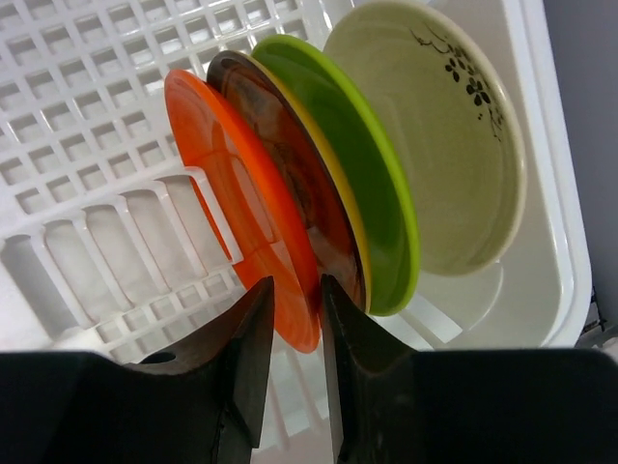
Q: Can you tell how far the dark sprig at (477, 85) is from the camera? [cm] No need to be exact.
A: about 16 cm
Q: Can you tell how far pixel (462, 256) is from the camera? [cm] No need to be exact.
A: about 19 cm
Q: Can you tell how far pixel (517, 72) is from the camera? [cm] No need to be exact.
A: about 15 cm
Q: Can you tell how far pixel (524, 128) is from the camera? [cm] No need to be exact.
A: about 15 cm
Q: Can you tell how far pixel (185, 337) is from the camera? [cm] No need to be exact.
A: about 9 cm
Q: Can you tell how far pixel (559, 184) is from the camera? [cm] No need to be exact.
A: about 16 cm
